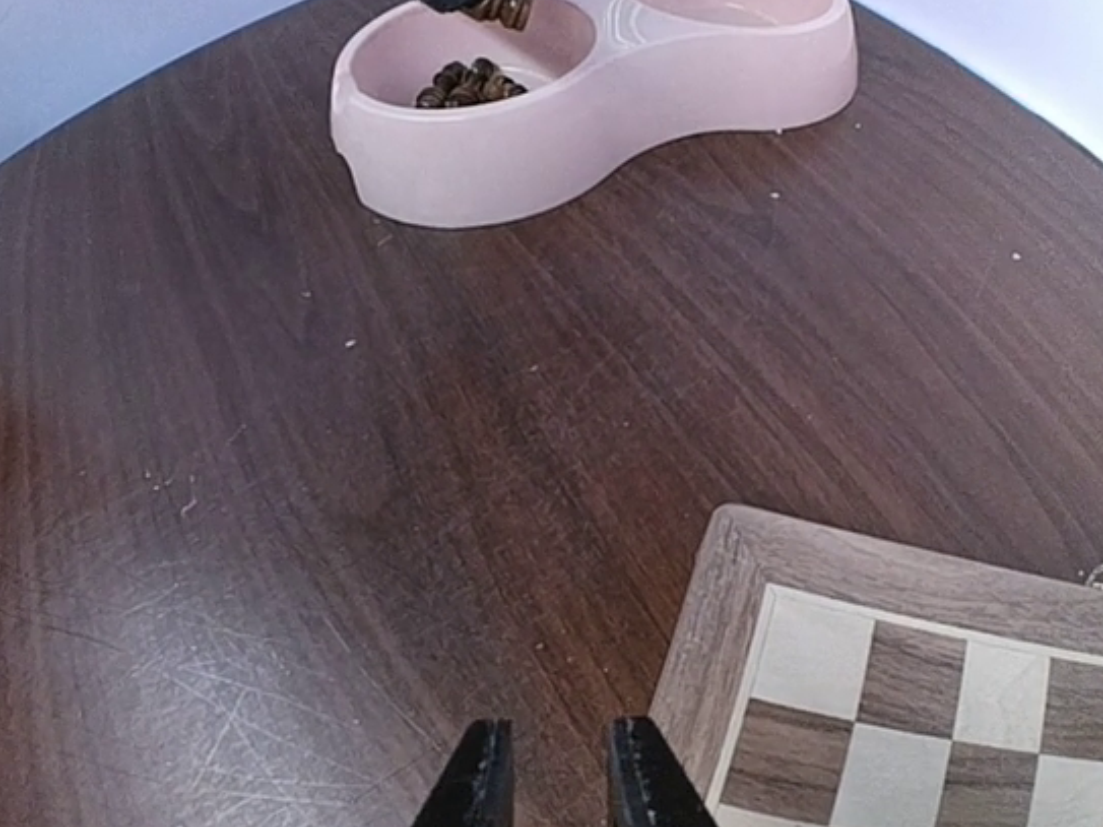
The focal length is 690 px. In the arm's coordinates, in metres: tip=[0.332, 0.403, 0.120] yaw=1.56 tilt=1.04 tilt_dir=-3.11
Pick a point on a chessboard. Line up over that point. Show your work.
Chessboard: at (876, 706)
Spot straight below the gripper: (589, 780)
Error right in the picture ≈ 0.080 m
Error up in the picture ≈ 0.011 m
Picture right, in the arm's axes = (cos(yaw), sin(yaw)) = (cos(1.56), sin(1.56)) = (0.011, 1.000)
Picture up, in the arm's axes = (-sin(yaw), cos(yaw)) = (-1.000, 0.011)
Move = error right × picture right + error up × picture up = 0.080 × (0.011, 1.000) + 0.011 × (-1.000, 0.011) = (-0.010, 0.080) m
New position = tip + move = (0.332, 0.403) + (-0.010, 0.080) = (0.322, 0.483) m
Distance to move = √((-0.010)² + 0.080²) = 0.081 m
Lined up before moving (within 0.02 m)? 0.081 ≥ 0.02, so no
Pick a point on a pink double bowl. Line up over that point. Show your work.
Pink double bowl: at (651, 45)
Spot straight below the gripper: (589, 780)
Error right in the picture ≈ 0.043 m
Error up in the picture ≈ 0.285 m
Picture right, in the arm's axes = (cos(yaw), sin(yaw)) = (cos(1.56), sin(1.56)) = (0.011, 1.000)
Picture up, in the arm's axes = (-sin(yaw), cos(yaw)) = (-1.000, 0.011)
Move = error right × picture right + error up × picture up = 0.043 × (0.011, 1.000) + 0.285 × (-1.000, 0.011) = (-0.285, 0.046) m
New position = tip + move = (0.332, 0.403) + (-0.285, 0.046) = (0.047, 0.449) m
Distance to move = √((-0.285)² + 0.046²) = 0.289 m
Lined up before moving (within 0.02 m)? 0.289 ≥ 0.02, so no
